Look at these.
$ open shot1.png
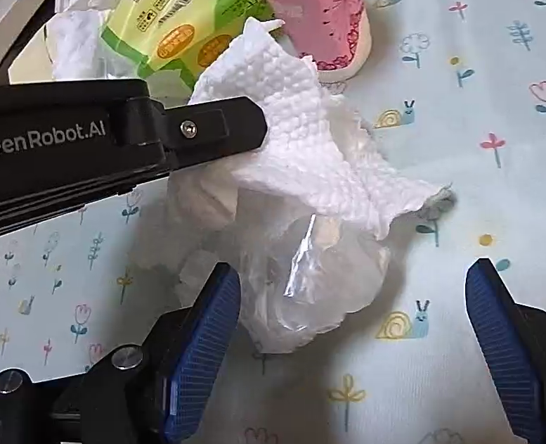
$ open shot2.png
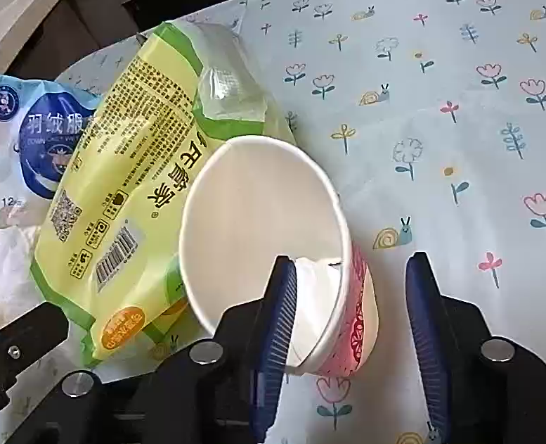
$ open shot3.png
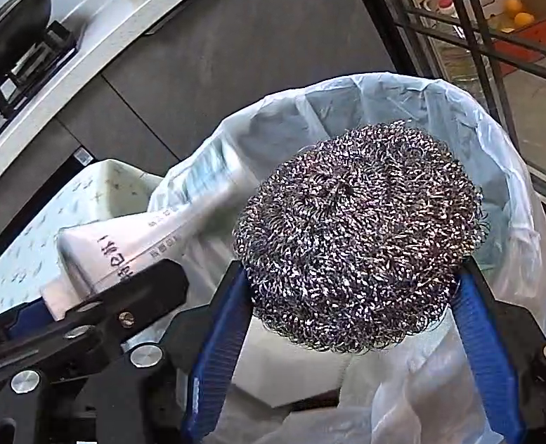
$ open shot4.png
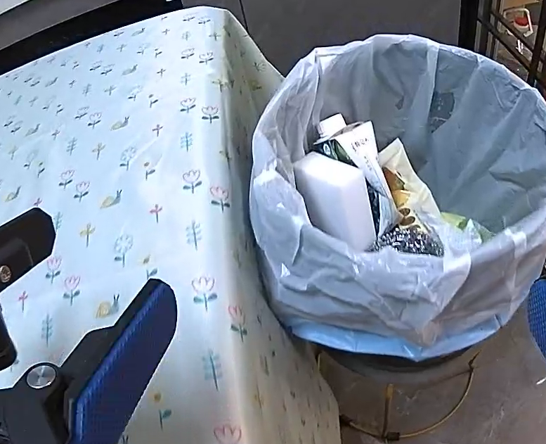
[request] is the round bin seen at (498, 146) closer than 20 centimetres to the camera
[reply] No.
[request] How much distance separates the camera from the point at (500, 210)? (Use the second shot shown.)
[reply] 18.4 centimetres.
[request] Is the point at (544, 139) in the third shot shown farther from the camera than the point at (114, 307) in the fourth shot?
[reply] Yes.
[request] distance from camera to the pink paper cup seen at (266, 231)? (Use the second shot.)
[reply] 15.4 centimetres.
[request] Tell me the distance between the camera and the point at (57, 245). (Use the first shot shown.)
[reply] 28.2 centimetres.
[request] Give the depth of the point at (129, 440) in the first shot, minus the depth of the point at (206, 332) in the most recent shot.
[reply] -19.6 centimetres.
